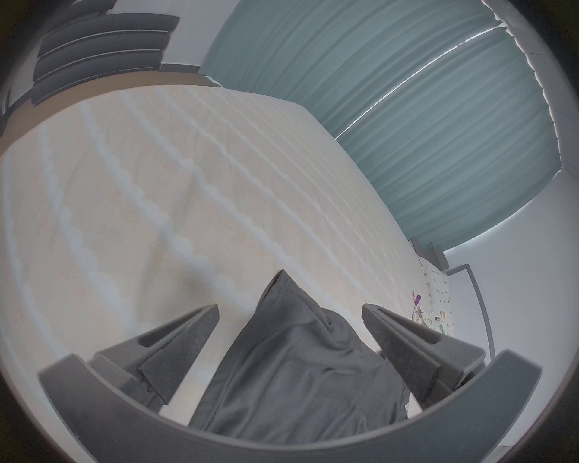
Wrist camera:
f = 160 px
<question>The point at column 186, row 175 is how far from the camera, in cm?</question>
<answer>16.6 cm</answer>
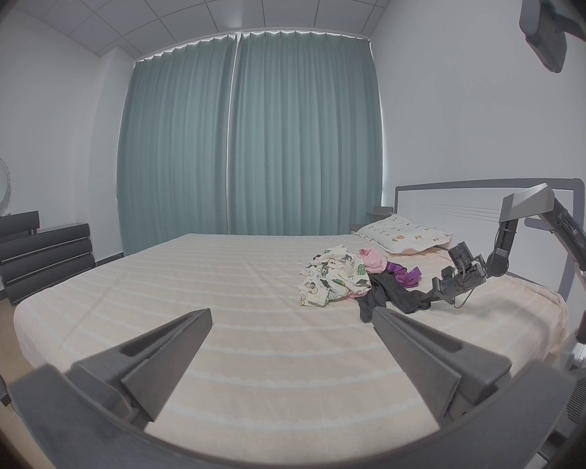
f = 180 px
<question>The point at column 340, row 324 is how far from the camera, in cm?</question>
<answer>42.2 cm</answer>
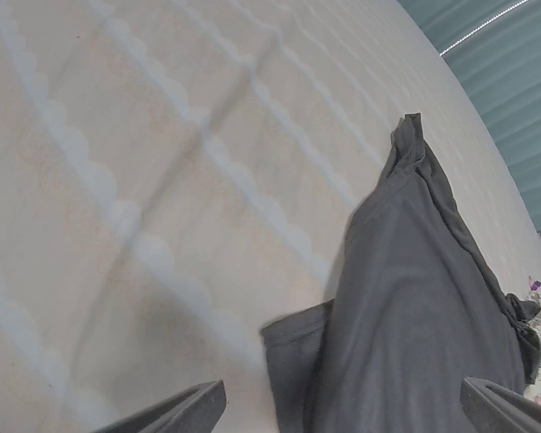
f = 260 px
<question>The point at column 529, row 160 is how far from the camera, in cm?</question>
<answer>100.7 cm</answer>
